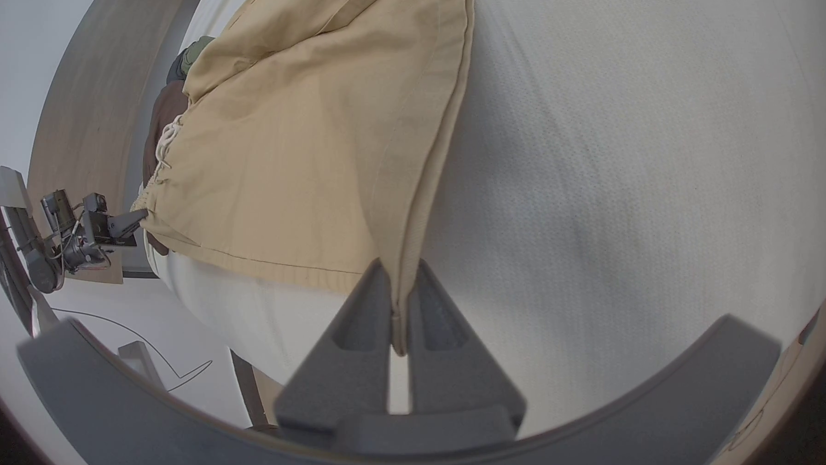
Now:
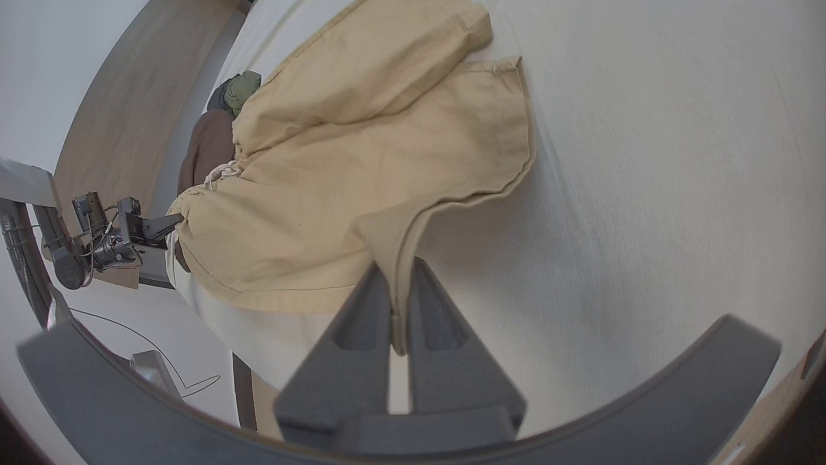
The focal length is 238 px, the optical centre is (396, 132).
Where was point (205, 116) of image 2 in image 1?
[164, 90]
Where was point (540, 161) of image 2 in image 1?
[503, 60]
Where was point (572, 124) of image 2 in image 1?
[538, 17]
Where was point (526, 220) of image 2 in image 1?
[492, 130]
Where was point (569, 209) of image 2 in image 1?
[545, 112]
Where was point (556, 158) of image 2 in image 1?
[522, 55]
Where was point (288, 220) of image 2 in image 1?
[234, 171]
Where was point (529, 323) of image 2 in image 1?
[507, 265]
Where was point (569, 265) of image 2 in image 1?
[552, 183]
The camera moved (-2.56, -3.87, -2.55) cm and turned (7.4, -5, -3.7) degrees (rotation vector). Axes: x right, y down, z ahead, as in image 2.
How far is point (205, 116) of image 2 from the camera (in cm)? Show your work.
Match in image 1: (164, 90)
Lens distortion: too large to triangulate
Depth ≈ 51.7 cm
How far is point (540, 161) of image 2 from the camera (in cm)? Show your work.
Match in image 1: (503, 60)
Lens distortion: too large to triangulate
Depth ≈ 14.3 cm
